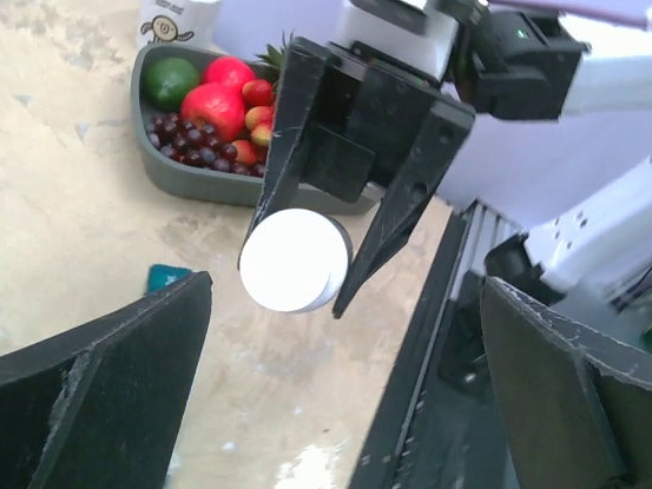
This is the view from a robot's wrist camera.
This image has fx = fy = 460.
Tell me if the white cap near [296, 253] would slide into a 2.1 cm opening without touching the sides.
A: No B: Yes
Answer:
A
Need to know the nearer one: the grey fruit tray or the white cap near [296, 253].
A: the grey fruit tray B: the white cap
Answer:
B
